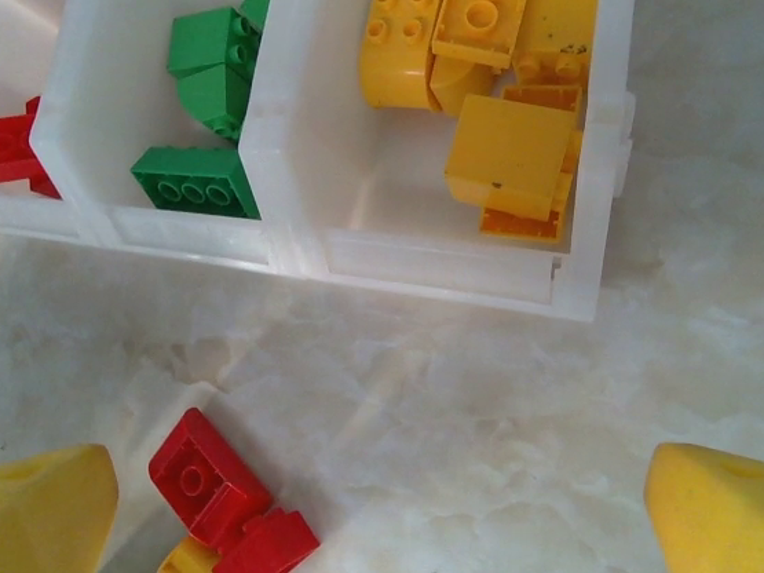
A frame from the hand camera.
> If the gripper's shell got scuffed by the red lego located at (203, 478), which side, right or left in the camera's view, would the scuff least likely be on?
right
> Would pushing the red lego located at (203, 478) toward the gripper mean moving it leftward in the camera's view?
no
